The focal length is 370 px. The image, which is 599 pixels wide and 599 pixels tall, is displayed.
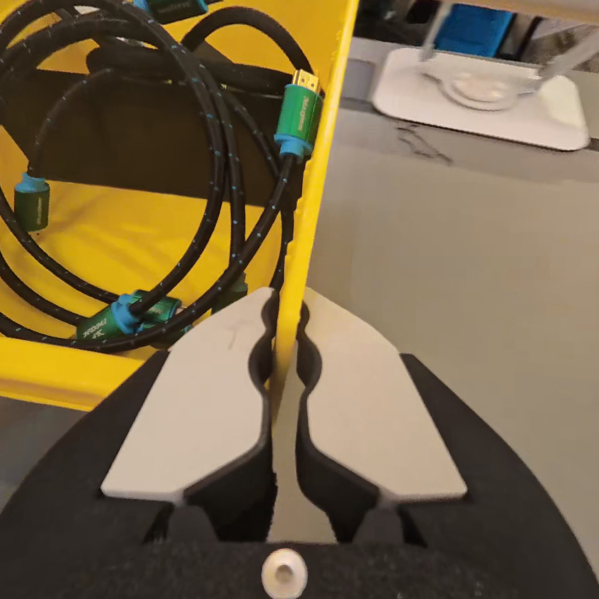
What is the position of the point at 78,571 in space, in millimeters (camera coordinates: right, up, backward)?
(-32, -39, -49)

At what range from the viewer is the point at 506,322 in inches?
10.79

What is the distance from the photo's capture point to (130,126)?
0.212 meters

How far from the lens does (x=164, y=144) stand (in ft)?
0.720

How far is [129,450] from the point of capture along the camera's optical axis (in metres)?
0.067

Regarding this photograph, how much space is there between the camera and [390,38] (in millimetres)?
1789

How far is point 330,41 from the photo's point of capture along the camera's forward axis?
10.99 inches

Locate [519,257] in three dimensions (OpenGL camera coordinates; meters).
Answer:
(0.181, 0.032, -0.312)

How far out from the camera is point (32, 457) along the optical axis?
200mm

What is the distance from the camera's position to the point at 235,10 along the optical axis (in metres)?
0.179

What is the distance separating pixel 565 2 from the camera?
11.63 inches
